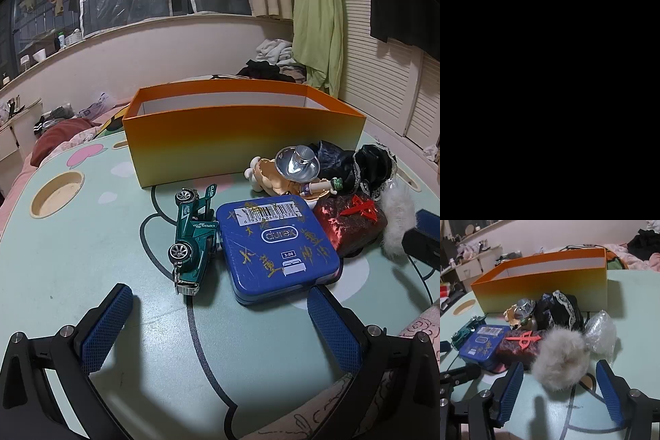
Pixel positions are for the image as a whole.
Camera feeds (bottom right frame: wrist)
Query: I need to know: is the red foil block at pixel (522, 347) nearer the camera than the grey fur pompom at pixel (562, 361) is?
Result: No.
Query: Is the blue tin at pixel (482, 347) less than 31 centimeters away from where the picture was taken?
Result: Yes.
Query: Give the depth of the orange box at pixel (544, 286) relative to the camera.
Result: 20.8 centimeters.
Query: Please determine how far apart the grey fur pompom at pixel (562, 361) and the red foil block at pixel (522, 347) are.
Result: 4.8 centimeters.
